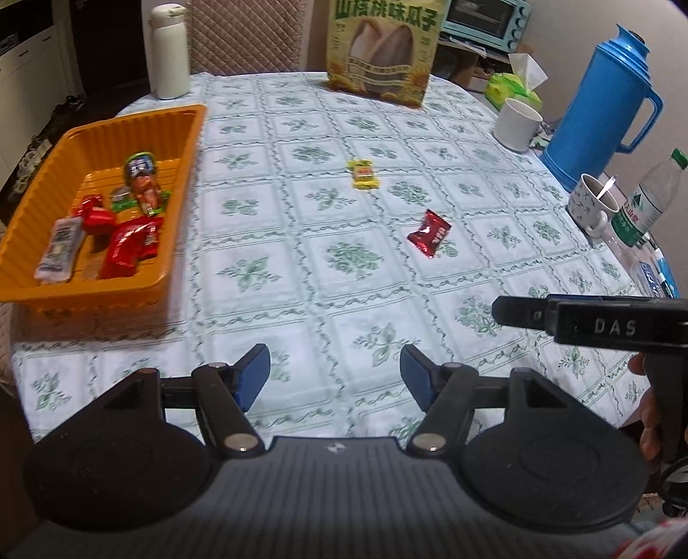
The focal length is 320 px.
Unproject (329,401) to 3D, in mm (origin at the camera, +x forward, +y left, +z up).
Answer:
(223, 4, -96)

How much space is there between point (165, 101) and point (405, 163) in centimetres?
44.2

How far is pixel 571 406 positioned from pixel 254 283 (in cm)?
25.2

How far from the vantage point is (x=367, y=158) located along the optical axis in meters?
0.407

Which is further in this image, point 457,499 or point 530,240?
point 530,240

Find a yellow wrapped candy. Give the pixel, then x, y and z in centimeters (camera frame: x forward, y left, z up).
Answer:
(364, 173), at (37.1, -3.5, 11.8)

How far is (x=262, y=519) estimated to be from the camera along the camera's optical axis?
0.039 meters

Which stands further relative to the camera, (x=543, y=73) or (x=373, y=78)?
(x=543, y=73)

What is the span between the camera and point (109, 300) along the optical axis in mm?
191

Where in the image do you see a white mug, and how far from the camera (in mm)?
[517,124], 470 mm

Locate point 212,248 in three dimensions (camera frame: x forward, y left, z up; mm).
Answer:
(290, 118, 23)

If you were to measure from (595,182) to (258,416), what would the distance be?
1.952 feet

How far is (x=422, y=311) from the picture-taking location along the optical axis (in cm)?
27.9

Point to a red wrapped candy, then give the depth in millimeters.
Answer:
(429, 233), 325 millimeters

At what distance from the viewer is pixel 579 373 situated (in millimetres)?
257

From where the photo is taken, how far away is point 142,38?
1.780 metres

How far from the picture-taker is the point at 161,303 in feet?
0.815

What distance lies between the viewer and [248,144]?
0.398 m

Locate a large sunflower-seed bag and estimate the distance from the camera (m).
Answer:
[383, 47], 0.448 m

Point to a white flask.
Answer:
(169, 52)

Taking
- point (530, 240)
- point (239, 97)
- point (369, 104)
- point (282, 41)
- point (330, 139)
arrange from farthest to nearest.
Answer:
1. point (282, 41)
2. point (369, 104)
3. point (239, 97)
4. point (330, 139)
5. point (530, 240)

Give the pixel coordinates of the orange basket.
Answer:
(181, 142)

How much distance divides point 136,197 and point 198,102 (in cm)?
25.3
